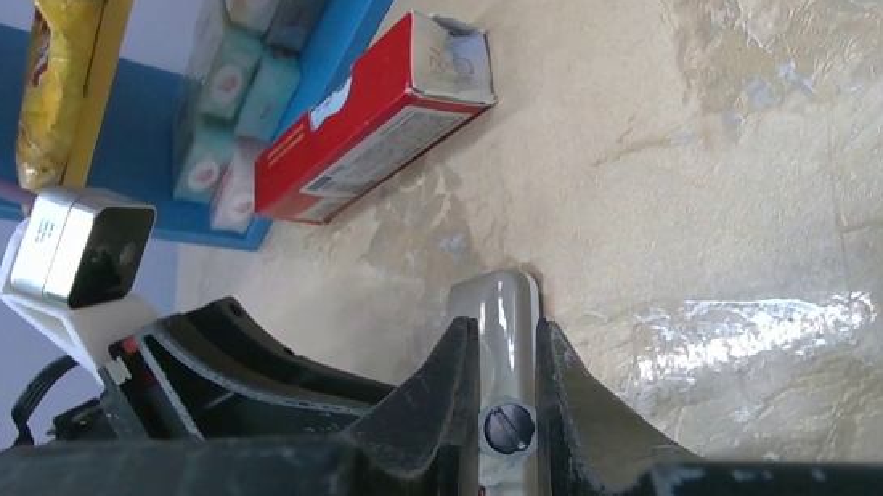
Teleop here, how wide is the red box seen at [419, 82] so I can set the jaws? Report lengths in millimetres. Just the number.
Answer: 51
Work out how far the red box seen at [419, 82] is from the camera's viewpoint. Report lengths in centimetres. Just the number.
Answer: 27
